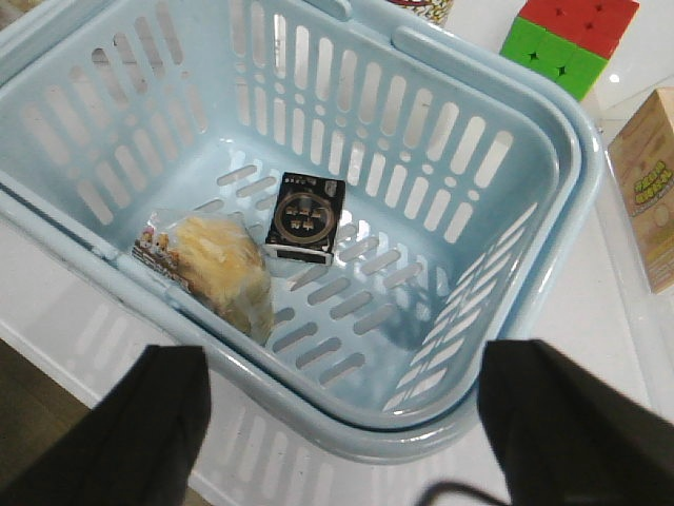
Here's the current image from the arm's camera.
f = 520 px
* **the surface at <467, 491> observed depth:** 14.5 inches
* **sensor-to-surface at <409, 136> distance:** 14.7 inches
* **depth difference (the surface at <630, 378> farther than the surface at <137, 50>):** 2.2 inches
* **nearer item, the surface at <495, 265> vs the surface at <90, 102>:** The surface at <495, 265>
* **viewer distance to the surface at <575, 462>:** 3.0 inches
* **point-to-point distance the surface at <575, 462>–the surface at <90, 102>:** 13.9 inches
